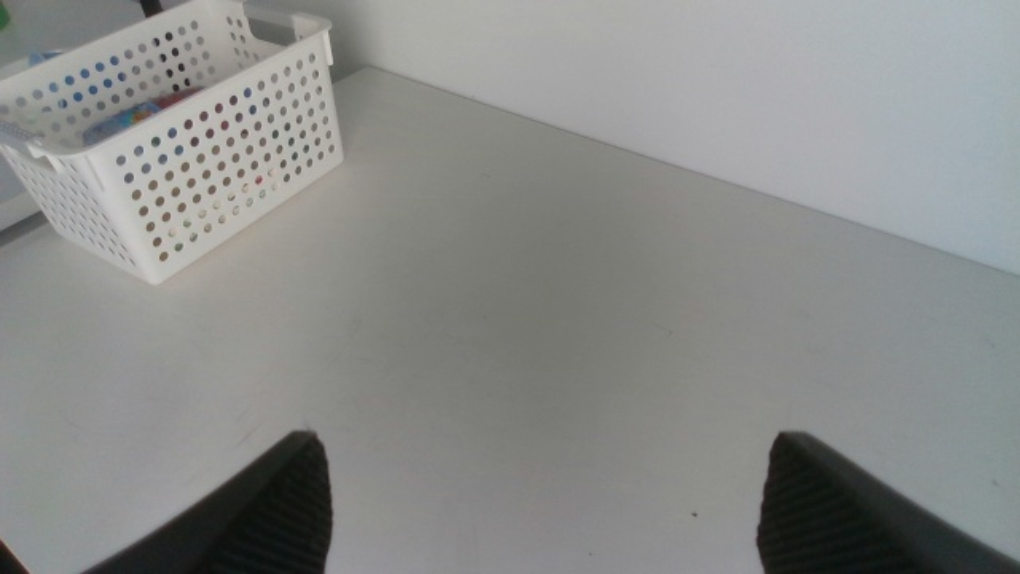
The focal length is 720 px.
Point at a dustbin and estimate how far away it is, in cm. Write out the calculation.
Location: (207, 176)
Opposite edges: (29, 192), (333, 86)
Apparent size = sqrt((333 - 29)**2 + (192 - 86)**2) = 322 px
Actual size ~ 27.9 cm
Distance from the camera = focal length * actual size / apparent size = 720 * 27.9 / 322 = 62.4 cm
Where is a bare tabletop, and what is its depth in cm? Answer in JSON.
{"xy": [541, 273], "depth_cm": 60.9}
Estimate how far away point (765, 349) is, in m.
0.526
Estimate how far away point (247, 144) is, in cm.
63.8
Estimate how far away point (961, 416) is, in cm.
47.0
